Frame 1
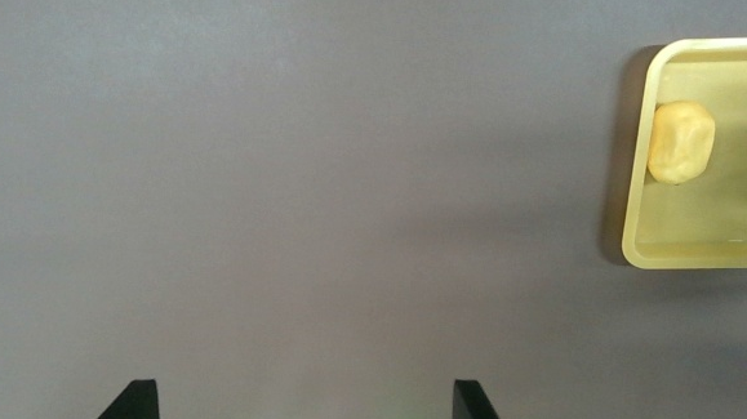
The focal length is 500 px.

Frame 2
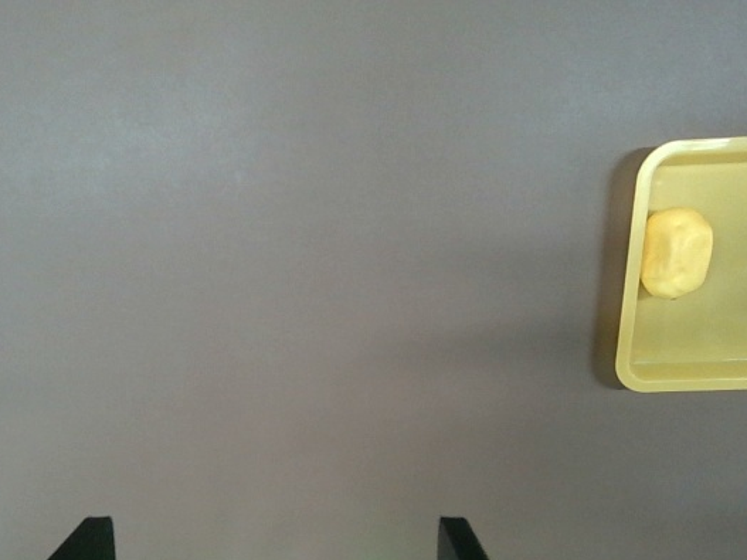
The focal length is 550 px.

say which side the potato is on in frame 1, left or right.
right

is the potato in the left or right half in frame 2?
right

